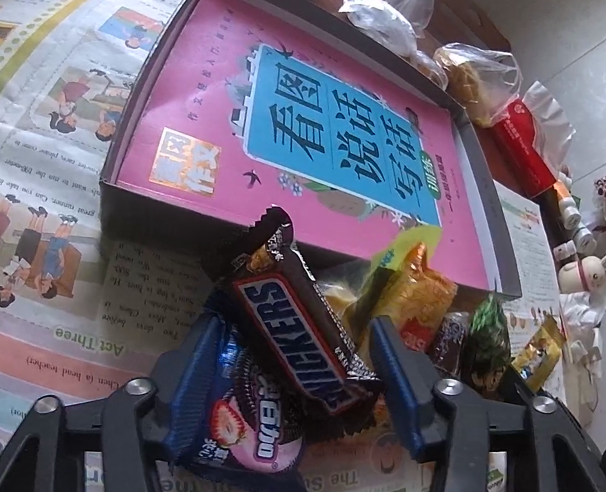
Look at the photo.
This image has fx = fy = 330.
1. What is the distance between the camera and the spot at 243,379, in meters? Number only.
0.112
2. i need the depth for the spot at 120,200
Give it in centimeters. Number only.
10.0
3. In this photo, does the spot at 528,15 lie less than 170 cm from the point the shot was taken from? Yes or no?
Yes
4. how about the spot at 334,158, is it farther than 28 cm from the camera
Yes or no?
No
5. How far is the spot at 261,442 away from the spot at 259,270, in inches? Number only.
2.5
